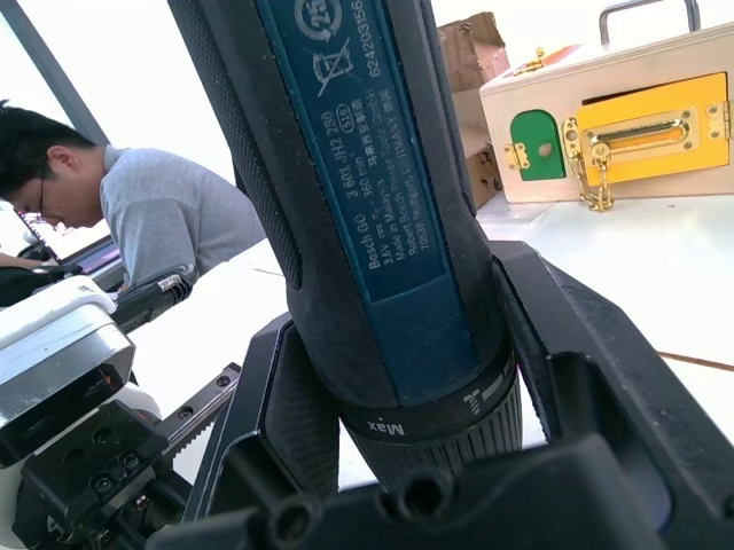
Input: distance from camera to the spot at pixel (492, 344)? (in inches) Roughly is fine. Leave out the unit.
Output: 3
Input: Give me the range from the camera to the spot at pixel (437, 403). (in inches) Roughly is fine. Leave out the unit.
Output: 3
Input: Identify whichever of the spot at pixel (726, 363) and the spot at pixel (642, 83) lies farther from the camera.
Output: spot at pixel (642, 83)
